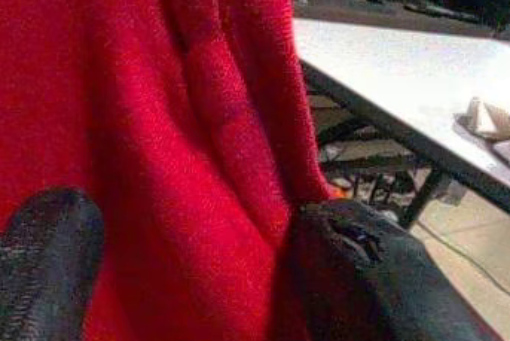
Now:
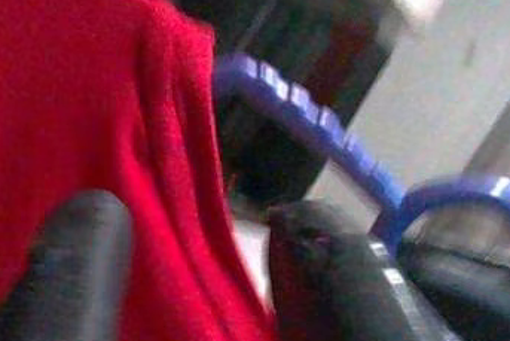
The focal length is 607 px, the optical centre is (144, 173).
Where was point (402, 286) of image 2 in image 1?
on the gripper
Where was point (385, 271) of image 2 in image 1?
on the gripper
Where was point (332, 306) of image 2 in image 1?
on the gripper
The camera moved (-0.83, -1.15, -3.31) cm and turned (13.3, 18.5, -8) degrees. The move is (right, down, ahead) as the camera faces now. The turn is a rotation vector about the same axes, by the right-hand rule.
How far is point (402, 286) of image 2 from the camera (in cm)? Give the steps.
Match in image 1: it moves with the camera, so can't triangulate
Estimated depth ≈ 6.9 cm
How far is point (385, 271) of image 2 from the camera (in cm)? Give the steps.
Match in image 1: it moves with the camera, so can't triangulate
Estimated depth ≈ 7.1 cm
